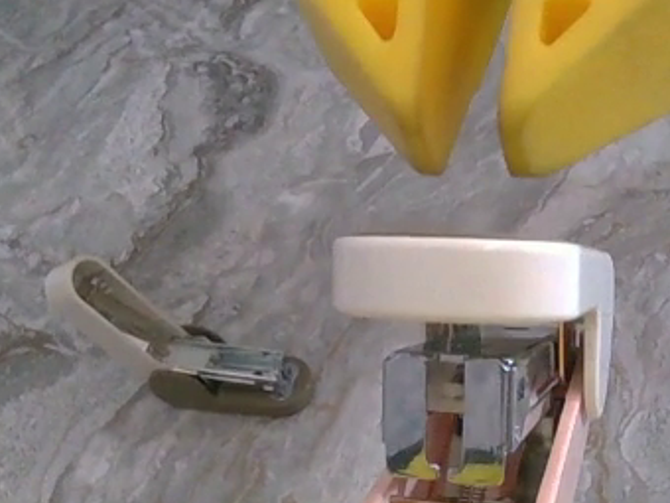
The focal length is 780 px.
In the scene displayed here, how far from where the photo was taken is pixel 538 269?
74 mm

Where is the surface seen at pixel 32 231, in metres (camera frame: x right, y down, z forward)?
(-0.165, -0.010, 0.451)

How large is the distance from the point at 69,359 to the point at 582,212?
25.9cm

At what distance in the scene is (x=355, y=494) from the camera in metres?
0.296

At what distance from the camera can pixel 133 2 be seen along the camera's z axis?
641mm

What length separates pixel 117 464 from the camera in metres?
0.327

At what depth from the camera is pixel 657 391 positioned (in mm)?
301

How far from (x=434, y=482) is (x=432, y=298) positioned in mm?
24

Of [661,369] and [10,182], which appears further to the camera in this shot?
[10,182]

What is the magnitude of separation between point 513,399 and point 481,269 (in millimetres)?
16

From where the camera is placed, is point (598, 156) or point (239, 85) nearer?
point (598, 156)

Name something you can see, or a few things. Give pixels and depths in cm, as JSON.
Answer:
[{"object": "small pink-and-white stapler", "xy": [469, 281], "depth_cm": 7.4}]

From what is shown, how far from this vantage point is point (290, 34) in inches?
22.26

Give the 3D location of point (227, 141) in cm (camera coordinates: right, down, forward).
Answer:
(-6.3, -6.6, 48.2)

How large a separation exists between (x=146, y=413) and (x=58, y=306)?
2.52 inches

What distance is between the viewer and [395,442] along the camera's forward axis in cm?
8.4

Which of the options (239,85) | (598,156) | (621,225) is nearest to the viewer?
(621,225)

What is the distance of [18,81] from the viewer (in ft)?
1.900
